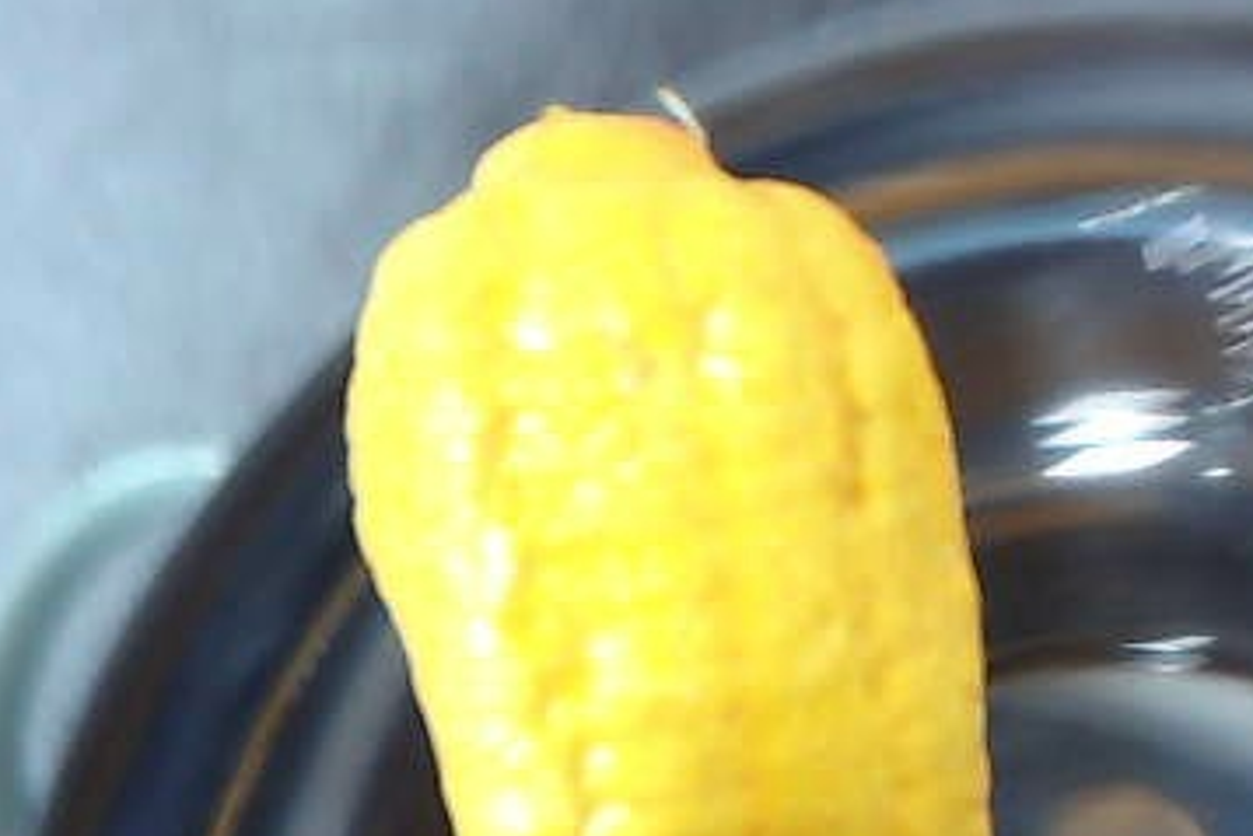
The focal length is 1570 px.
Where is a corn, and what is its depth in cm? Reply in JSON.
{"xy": [659, 529], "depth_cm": 9.7}
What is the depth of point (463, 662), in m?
0.10
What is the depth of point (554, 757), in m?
0.10
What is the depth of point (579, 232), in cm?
9.9
